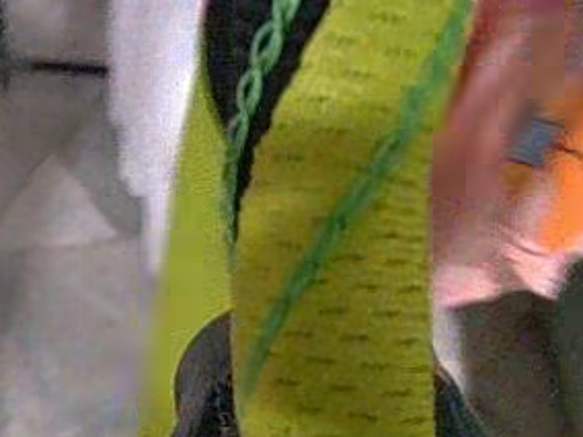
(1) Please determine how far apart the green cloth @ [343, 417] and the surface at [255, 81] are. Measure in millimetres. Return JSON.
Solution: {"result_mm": 25}
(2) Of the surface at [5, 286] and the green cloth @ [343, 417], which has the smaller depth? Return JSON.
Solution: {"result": "green cloth @ [343, 417]"}
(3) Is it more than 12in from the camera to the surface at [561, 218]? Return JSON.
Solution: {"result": true}
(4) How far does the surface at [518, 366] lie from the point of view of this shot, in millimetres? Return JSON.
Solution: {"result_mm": 942}
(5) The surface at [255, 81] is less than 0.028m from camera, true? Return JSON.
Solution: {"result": false}
